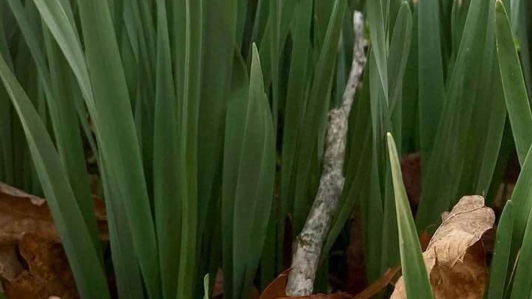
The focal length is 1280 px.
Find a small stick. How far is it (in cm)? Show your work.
Location: (327, 180)
Edges: (297, 296), (361, 12)
Apparent size = sqrt((361 - 297)^2 + (296 - 12)^2) = 291 px
Real size ≈ 8.5 cm
Distance from the camera = focal length * real size / apparent size = 1280 * 8.5 / 291 = 37.4 cm
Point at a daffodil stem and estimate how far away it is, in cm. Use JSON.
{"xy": [189, 60], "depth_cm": 33.1}
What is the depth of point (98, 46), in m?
0.350
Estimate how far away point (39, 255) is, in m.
0.424
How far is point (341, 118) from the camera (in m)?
0.388
